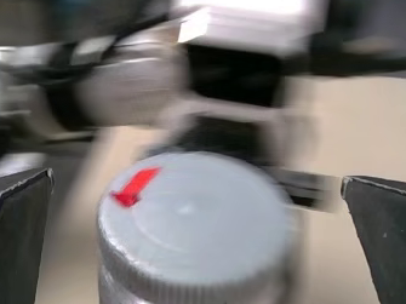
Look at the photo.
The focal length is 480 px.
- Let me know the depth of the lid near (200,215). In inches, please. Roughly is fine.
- 4 in
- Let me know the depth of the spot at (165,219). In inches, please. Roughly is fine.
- 4 in
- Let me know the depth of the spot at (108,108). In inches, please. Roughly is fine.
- 12 in
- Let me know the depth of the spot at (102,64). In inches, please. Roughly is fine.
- 11 in
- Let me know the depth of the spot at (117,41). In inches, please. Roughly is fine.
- 11 in
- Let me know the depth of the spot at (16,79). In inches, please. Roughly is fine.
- 12 in
